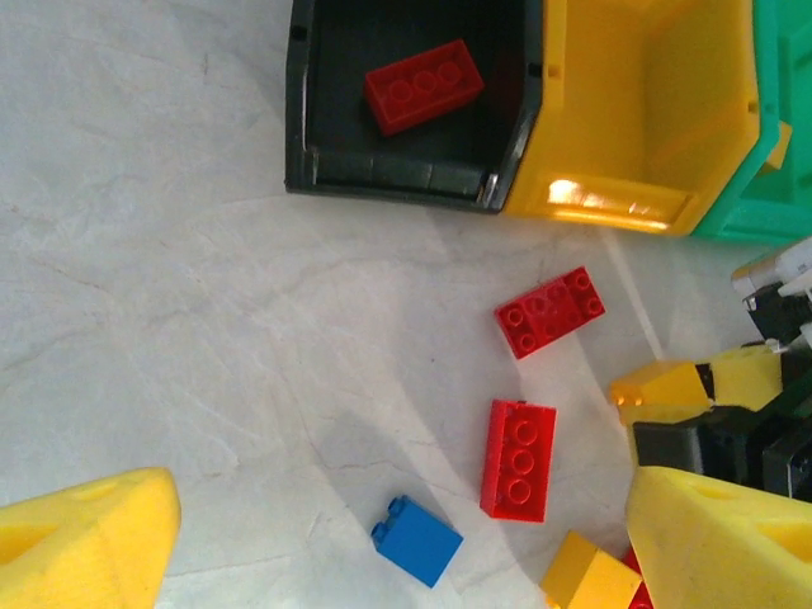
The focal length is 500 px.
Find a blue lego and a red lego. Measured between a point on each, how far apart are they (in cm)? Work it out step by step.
Blue lego: at (418, 539), depth ≈ 26.9 cm
Red lego: at (519, 459), depth ≈ 28.0 cm
Offset in the image plane ≈ 7.0 cm
Depth offset = 28.0 - 26.9 = 1.1 cm
Total distance = √(offset in the image plane² + depth offset²) = √(7.0² + 1.1²) = 7.1 cm
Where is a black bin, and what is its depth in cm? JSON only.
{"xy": [506, 78], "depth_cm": 26.1}
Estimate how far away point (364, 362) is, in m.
0.29
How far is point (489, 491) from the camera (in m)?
0.28
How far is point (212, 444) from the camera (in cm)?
27.0
